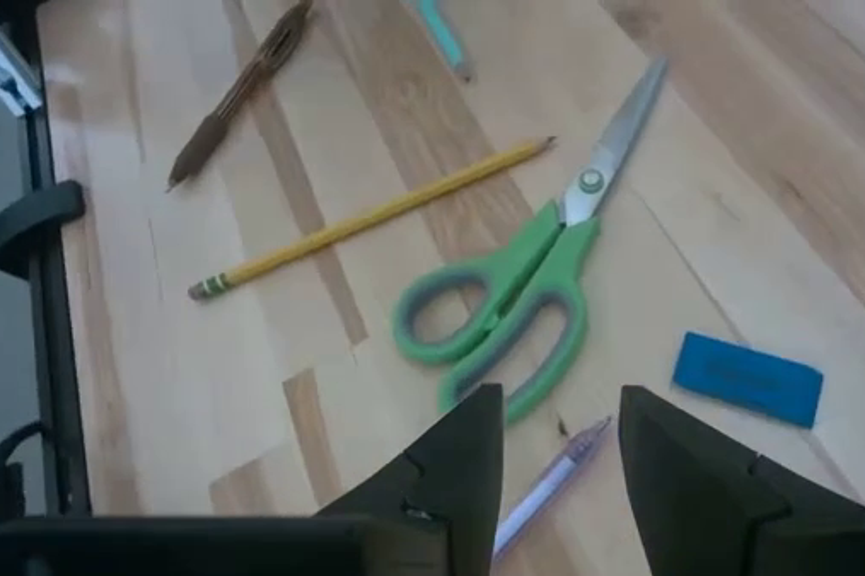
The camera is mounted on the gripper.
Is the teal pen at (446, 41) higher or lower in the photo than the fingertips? The teal pen at (446, 41) is higher in the photo.
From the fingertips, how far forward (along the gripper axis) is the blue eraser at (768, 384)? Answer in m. About 0.079m.
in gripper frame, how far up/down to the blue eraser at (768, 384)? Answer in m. Shift 0.038m down.
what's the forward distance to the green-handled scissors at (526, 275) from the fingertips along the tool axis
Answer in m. Approx. 0.128m.
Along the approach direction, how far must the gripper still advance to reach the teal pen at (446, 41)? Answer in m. That'd be 0.234m.
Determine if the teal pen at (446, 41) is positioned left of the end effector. Yep
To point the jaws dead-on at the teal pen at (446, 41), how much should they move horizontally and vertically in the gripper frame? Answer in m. You'd move 0.046m left and 0.087m up.
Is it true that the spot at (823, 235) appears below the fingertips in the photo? Nope.
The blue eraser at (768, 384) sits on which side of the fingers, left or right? For the blue eraser at (768, 384), it's right.
